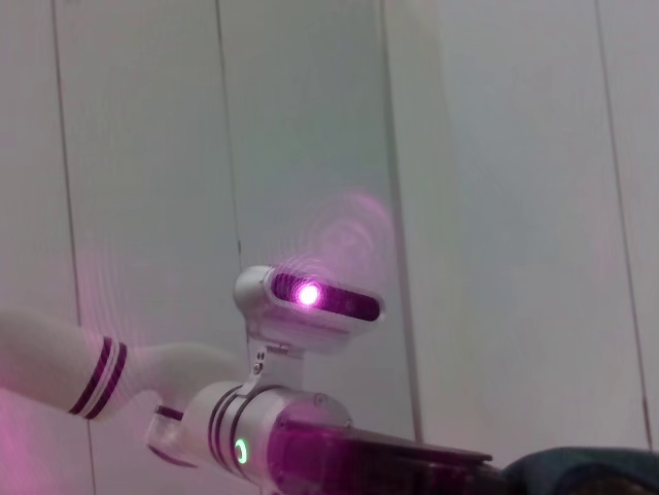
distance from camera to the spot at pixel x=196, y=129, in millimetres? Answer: 1260 millimetres
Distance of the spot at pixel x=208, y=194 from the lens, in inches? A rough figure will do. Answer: 50 inches
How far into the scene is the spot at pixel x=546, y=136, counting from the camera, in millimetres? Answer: 721 millimetres
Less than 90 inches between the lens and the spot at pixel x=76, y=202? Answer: Yes
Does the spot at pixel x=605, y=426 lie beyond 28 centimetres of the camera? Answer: Yes
